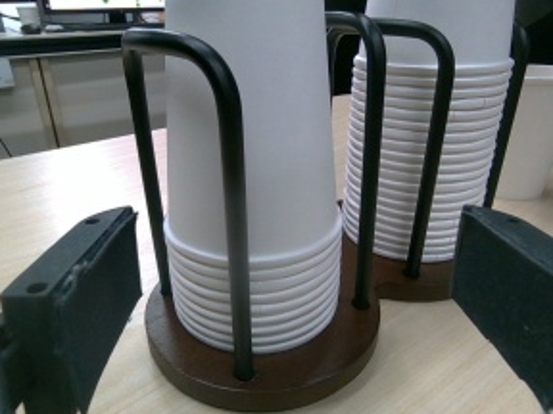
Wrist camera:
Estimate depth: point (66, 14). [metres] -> 1.666 m
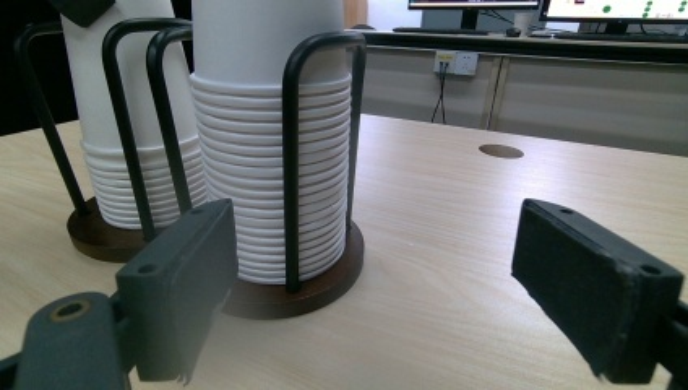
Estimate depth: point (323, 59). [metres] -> 0.143 m
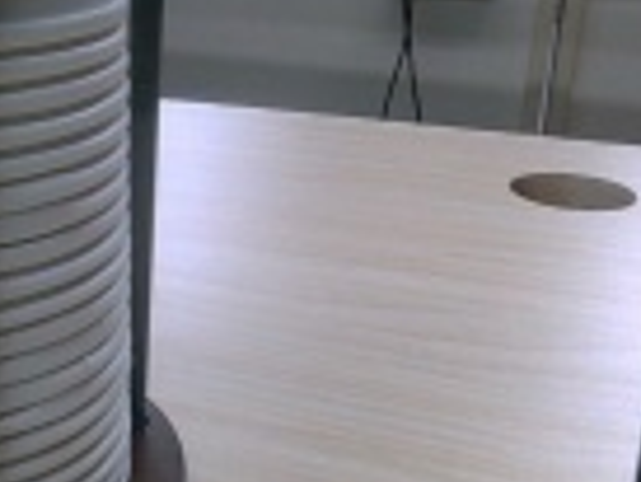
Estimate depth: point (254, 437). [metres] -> 0.250 m
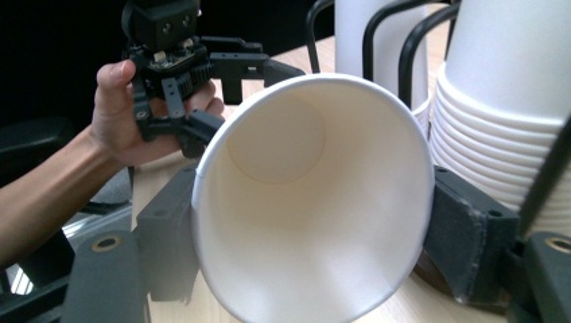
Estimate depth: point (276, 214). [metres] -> 0.122 m
